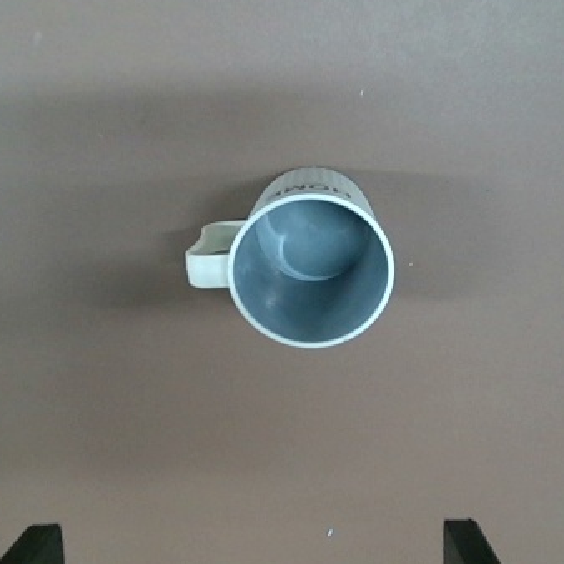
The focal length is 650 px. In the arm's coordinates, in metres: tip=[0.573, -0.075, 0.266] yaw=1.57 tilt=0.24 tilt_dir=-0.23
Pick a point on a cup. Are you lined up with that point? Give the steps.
Cup: at (306, 265)
Going straight down, the gripper lands at: (300, 248)
Gap right in the picture: about 0.004 m
Gap up in the picture: about -0.011 m
Picture right, in the arm's axes = (cos(yaw), sin(yaw)) = (cos(1.57), sin(1.57)) = (0.001, 1.000)
Picture up, in the arm's axes = (-sin(yaw), cos(yaw)) = (-1.000, 0.001)
Move = gap right * picture right + gap up * picture up = 0.004 * (0.001, 1.000) + (-0.011) * (-1.000, 0.001) = (0.011, 0.004) m
Target = tip + move = (0.573, -0.075) + (0.011, 0.004) = (0.584, -0.071) m
Length of the move = sqrt(0.011^2 + 0.004^2) = 0.012 m
Lined up (within 0.02 m)? 0.012 < 0.02, so yes
